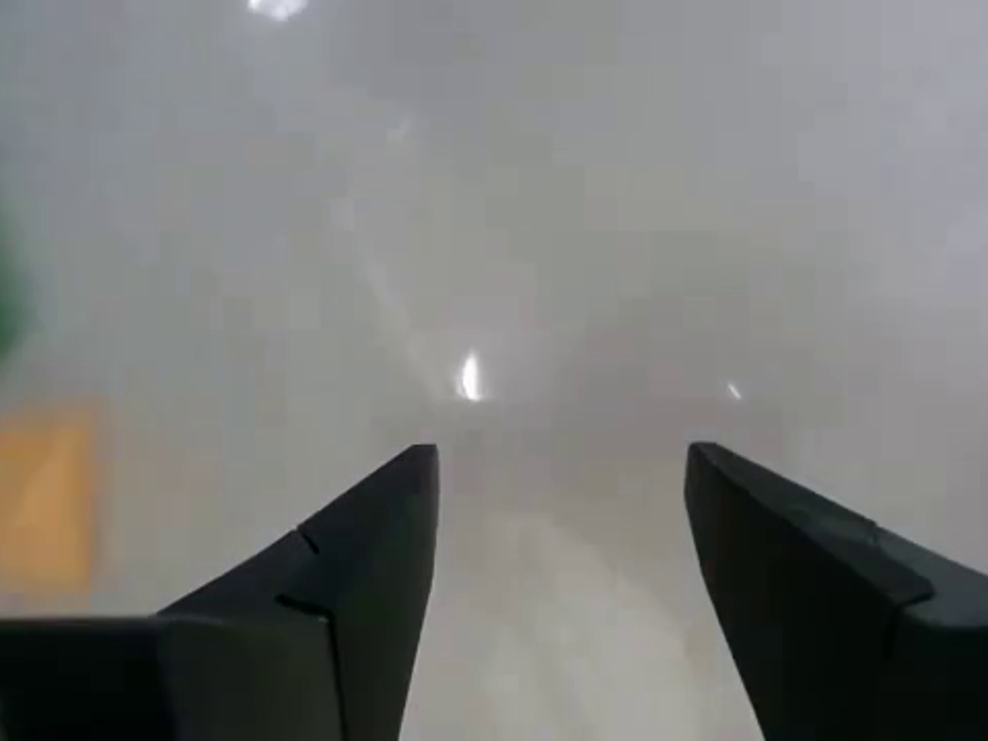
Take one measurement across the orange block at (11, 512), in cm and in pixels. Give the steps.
Physical size ~ 5.7 cm
Edge pixels: (11, 416), (11, 589)
Size in the image = 589 - 416 = 173 px
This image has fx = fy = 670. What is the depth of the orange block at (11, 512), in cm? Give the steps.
Depth = focal length * physical size / size in the image = 670 * 5.7 / 173 = 22.1 cm
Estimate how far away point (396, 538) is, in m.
0.08
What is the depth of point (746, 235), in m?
0.19
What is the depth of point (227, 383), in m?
0.21
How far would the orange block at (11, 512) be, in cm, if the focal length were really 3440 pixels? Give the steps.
Depth = focal length * physical size / size in the image = 3440 * 5.7 / 173 = 113.3 cm
